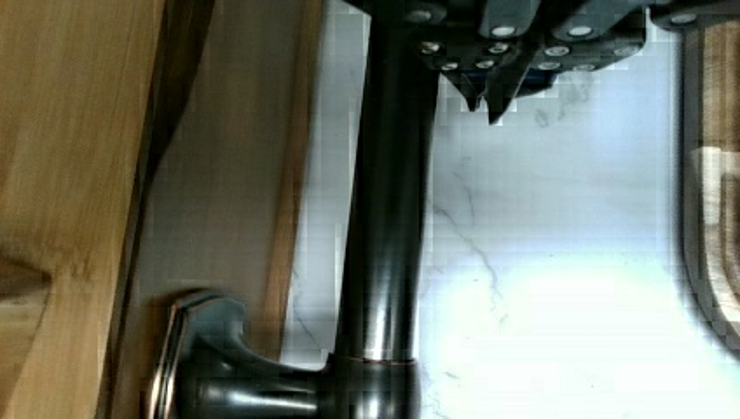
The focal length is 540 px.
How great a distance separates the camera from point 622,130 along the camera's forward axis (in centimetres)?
24.2

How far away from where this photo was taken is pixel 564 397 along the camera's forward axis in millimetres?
227

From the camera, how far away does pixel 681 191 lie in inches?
9.28

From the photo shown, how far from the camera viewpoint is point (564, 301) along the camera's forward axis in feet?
0.766

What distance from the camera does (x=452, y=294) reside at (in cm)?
23.8

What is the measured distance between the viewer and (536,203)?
24.1 cm

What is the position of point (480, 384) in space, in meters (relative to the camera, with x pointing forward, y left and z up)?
(0.231, -0.044, -0.077)

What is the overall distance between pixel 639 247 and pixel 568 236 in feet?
0.099

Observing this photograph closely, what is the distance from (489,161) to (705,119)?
0.089 meters

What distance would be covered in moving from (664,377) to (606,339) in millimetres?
27

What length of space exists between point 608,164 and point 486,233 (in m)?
0.062

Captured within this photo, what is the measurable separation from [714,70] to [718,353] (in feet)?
0.385

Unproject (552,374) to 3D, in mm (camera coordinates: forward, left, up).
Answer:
(229, -74, -72)

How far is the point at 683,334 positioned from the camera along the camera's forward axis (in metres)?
0.227

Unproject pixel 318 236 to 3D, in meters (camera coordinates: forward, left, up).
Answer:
(0.238, 0.026, -0.015)

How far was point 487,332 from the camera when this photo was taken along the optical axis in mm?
234

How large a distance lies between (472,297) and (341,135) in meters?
0.093

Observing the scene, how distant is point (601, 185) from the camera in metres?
0.239
